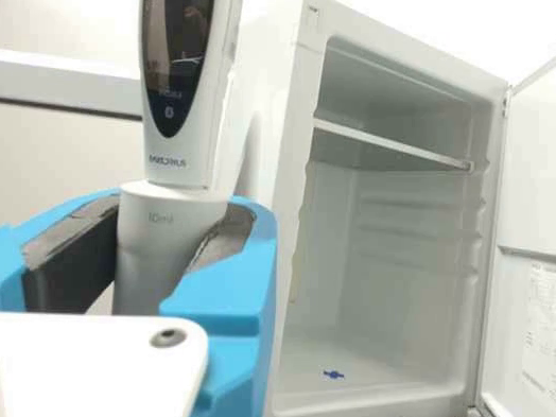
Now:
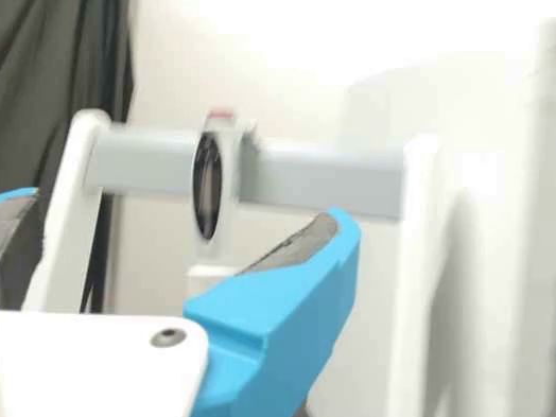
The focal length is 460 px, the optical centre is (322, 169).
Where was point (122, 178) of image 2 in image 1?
out of view
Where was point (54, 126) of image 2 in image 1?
out of view
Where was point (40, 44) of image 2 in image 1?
out of view
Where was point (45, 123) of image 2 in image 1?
out of view
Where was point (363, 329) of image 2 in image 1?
hidden
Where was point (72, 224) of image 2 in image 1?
out of view
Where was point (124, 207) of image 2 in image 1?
out of view
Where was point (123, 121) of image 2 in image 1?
out of view
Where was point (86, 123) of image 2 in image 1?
out of view
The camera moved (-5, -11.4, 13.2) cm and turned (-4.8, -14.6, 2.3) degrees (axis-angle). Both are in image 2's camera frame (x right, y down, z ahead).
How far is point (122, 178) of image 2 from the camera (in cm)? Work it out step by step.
Same point in image 1: out of view, so can't triangulate
Depth by eye ≈ 35.6 cm
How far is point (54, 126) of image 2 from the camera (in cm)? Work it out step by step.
Same point in image 1: out of view, so can't triangulate
Depth by eye ≈ 107.2 cm
